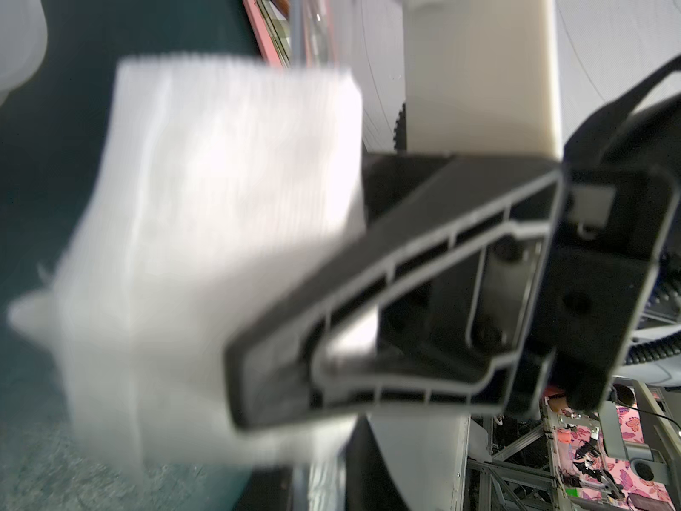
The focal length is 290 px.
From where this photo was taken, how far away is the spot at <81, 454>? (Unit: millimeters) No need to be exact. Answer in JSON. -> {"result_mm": 170}
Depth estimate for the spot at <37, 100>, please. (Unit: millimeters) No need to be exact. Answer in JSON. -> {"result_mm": 171}
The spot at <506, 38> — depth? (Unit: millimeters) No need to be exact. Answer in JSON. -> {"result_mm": 75}
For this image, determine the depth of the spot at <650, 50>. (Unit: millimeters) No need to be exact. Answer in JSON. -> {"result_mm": 404}
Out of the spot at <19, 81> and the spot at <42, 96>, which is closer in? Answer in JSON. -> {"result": "spot at <19, 81>"}
